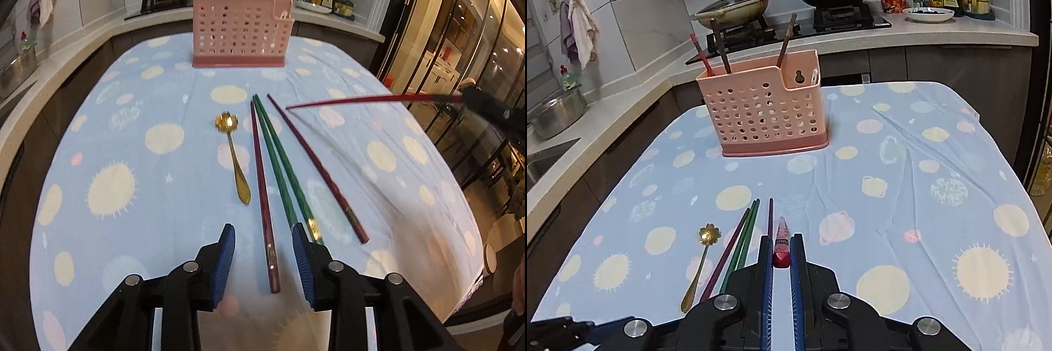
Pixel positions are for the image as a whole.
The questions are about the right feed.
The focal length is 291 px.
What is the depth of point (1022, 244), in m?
0.229
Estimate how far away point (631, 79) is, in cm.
95.0
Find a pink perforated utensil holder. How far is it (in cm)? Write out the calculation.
Pixel: (765, 112)
Opposite edges: (756, 58), (770, 155)
Span in pixels = √((770 - 756)² + (155 - 58)²) = 98 px
Physical span ≈ 15.9 cm
Depth = focal length × physical span / span in pixels = 291 × 15.9 / 98 = 47.2 cm
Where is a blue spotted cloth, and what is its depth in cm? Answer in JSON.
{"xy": [921, 234], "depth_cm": 28.3}
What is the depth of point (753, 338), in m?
0.067
